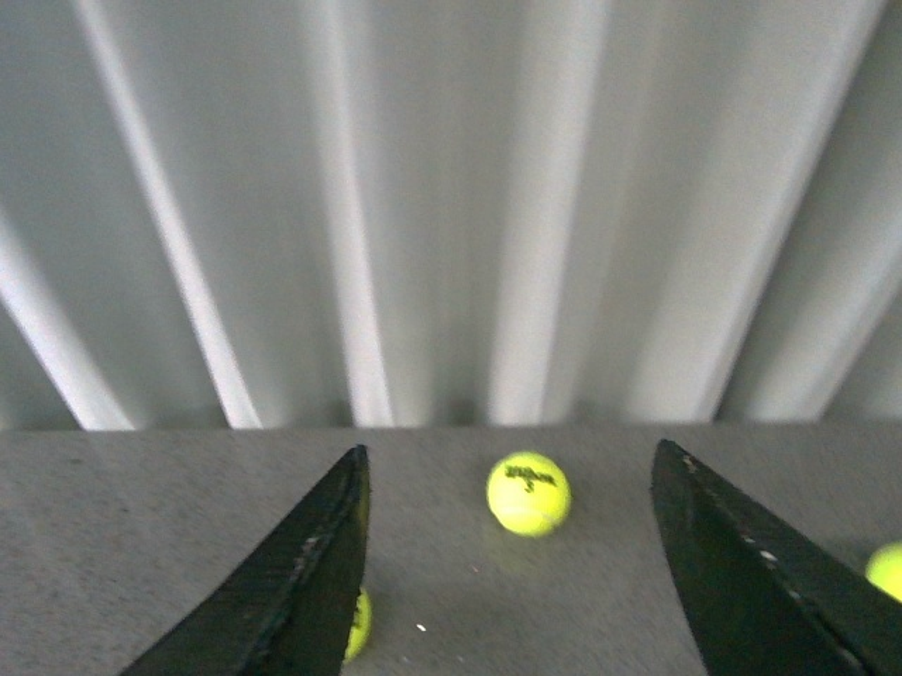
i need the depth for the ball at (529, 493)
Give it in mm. 463 mm or so.
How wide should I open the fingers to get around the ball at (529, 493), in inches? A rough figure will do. Around 3 in across.
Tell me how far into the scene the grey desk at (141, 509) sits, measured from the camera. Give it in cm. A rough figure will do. I'd say 50 cm.
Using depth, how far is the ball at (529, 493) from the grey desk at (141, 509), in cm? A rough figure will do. About 34 cm.
